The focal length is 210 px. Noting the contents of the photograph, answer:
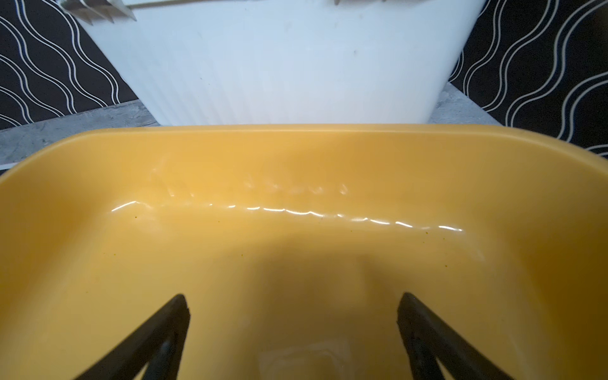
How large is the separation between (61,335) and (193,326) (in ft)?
0.318

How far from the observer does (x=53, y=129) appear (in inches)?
13.34

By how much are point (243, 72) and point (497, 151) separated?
7.23 inches

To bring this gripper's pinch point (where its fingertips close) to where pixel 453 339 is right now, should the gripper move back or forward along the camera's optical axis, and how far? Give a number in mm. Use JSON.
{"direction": "back", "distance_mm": 24}

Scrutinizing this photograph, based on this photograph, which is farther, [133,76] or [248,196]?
[133,76]

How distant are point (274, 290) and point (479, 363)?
0.110 meters

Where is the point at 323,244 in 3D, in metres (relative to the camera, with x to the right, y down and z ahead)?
(0.020, 0.040, 0.159)

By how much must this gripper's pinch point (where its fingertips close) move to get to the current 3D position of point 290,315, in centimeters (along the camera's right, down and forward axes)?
(-0.4, 2.7, 4.2)

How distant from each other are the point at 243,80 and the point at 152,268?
0.531 feet

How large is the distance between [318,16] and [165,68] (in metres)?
0.152

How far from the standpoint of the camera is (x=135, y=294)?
158 mm

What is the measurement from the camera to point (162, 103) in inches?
9.54

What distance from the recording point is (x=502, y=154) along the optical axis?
119 mm

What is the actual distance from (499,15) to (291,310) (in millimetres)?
377

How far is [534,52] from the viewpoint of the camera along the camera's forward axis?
0.739ft

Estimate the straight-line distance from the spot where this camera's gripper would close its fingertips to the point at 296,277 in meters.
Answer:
0.054

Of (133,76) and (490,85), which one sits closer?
(133,76)

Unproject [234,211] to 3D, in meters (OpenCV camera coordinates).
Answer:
(-0.053, 0.019, 0.184)

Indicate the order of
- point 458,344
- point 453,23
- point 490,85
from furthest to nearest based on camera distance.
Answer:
point 490,85, point 453,23, point 458,344

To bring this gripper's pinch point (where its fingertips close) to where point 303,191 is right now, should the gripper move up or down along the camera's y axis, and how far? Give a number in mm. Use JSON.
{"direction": "up", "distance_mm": 47}

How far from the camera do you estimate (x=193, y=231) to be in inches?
7.03

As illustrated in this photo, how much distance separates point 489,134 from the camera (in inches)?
4.60

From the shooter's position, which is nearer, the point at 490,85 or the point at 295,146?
the point at 295,146

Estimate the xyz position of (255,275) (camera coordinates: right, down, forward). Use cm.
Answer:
(-3.0, 5.9, 15.4)

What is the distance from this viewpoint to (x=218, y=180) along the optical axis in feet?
0.594

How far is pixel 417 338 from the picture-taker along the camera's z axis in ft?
0.283

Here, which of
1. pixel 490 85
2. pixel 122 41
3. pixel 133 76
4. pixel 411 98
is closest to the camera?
pixel 411 98
